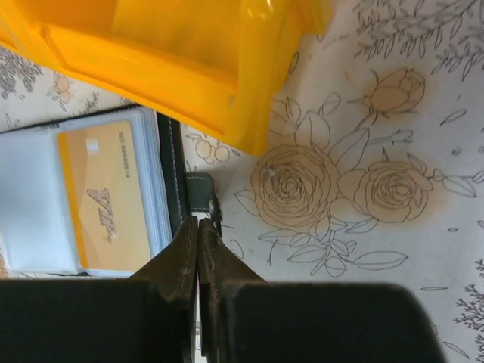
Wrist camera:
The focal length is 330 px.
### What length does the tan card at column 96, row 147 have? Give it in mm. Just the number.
86

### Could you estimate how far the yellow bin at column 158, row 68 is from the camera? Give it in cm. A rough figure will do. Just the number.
12

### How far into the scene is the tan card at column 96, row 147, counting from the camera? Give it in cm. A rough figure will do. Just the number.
19

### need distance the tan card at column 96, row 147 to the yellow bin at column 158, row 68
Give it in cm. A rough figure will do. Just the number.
8

